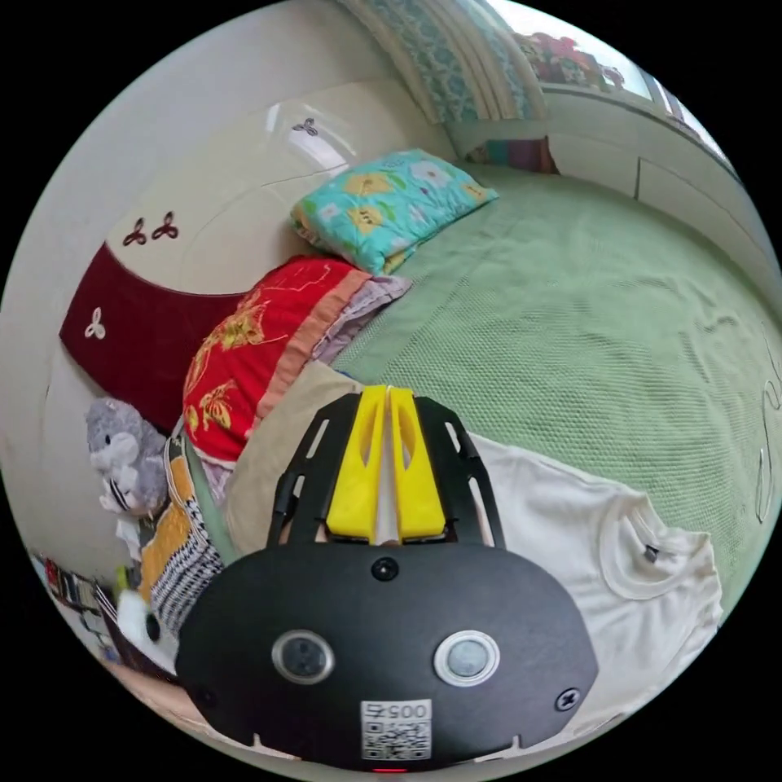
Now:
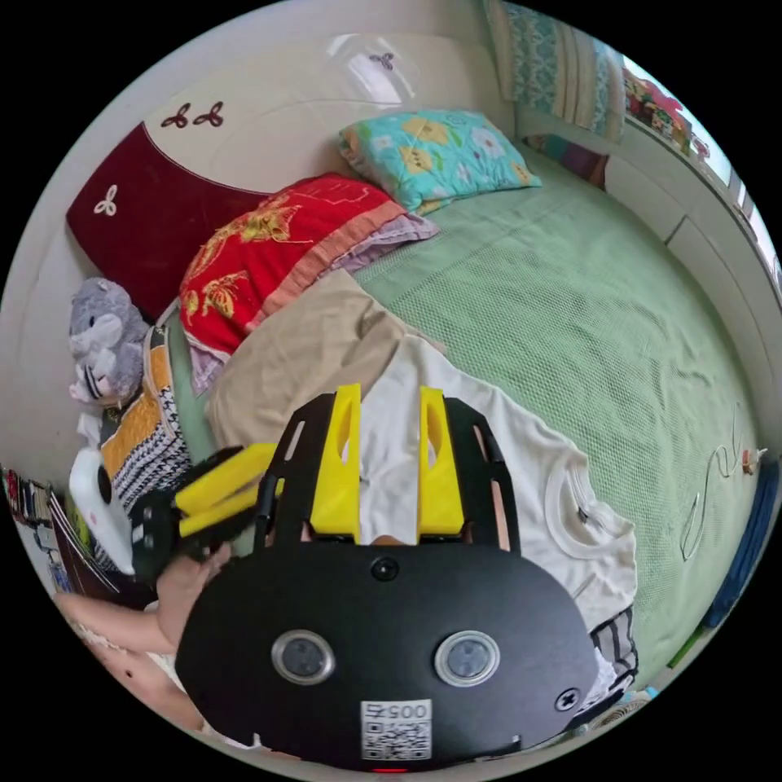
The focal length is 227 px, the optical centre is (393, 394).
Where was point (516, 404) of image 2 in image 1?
[545, 460]
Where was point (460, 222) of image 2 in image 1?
[430, 266]
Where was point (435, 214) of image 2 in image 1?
[403, 267]
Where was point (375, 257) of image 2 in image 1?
[355, 332]
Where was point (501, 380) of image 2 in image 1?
[521, 436]
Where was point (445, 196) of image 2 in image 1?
[407, 245]
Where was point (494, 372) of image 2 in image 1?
[511, 428]
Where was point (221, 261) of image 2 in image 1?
[209, 373]
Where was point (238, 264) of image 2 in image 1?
[225, 374]
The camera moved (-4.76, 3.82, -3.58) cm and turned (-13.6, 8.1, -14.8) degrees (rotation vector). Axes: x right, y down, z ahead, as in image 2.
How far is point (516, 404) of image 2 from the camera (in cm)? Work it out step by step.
In image 1: (545, 460)
Lens distortion: too large to triangulate
Depth by eye ≈ 27.2 cm
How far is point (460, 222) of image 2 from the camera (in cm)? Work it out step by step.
In image 1: (430, 266)
Lens distortion: too large to triangulate
Depth by eye ≈ 40.2 cm
